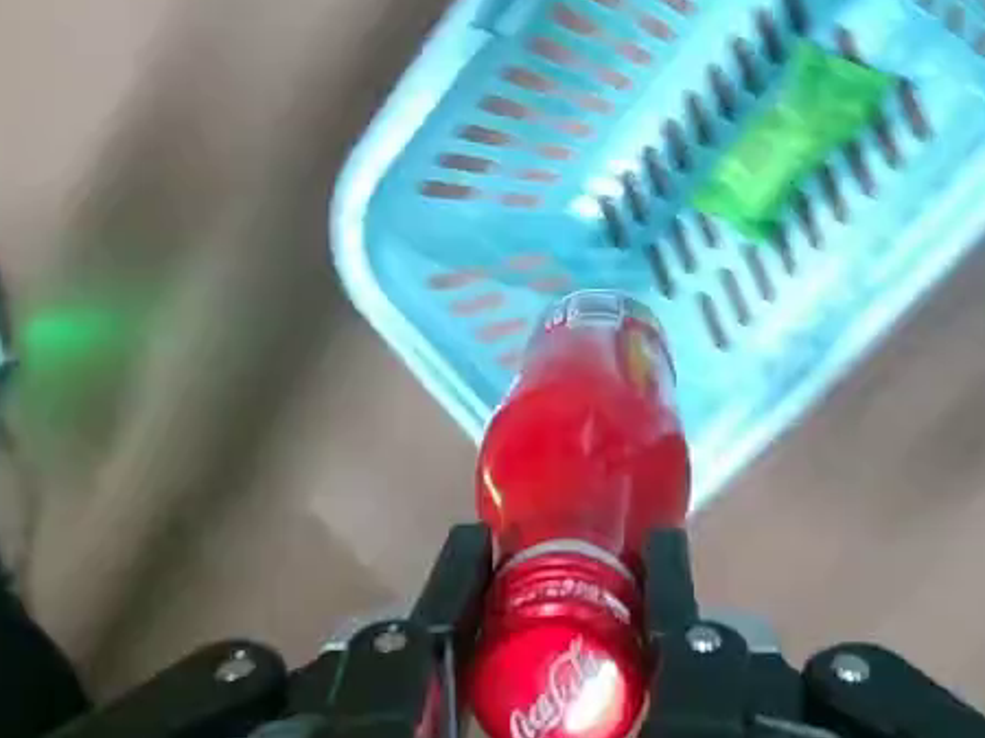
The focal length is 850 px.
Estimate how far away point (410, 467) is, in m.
0.644
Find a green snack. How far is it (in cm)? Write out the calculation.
Pixel: (830, 95)
Opposite edges: (735, 226), (849, 62)
Size in pixels = sqrt((849 - 735)^2 + (226 - 62)^2) = 200 px
True size ≈ 11.3 cm
Depth = focal length * true size / size in pixels = 850 * 11.3 / 200 = 48.0 cm
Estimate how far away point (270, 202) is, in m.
0.681
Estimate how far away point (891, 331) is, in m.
0.502
